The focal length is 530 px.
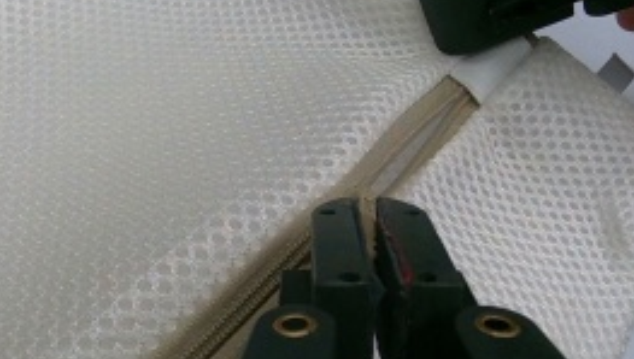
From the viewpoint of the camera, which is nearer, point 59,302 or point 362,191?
point 59,302

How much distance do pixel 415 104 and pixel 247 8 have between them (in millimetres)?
75

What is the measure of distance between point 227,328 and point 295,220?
0.097 feet

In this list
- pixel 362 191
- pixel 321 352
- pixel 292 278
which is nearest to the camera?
pixel 321 352

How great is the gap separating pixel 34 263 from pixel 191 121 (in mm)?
70

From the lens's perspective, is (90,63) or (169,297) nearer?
(169,297)

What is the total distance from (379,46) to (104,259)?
0.122m

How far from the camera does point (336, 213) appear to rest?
102 mm

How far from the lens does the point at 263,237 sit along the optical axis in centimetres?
11.1

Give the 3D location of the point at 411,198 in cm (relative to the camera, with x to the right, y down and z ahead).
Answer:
(2.7, 0.6, 15.3)

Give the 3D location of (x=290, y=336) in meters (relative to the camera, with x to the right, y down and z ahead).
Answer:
(-0.003, 0.021, 0.068)

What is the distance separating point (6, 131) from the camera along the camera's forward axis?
158 millimetres

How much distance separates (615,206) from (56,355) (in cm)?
15.7

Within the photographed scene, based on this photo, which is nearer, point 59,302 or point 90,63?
point 59,302

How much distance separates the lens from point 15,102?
6.55 inches

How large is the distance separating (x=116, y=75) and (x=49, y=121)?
2.7cm

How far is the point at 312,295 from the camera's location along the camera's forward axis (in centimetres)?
7.8

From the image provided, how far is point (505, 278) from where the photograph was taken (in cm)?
15.0

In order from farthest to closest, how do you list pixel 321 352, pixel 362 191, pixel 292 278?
pixel 362 191 → pixel 292 278 → pixel 321 352

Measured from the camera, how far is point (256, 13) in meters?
0.198

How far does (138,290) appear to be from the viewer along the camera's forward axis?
0.096m

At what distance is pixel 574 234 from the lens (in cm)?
15.9

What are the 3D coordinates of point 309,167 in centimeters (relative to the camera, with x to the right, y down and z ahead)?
(-0.2, -0.3, 14.0)
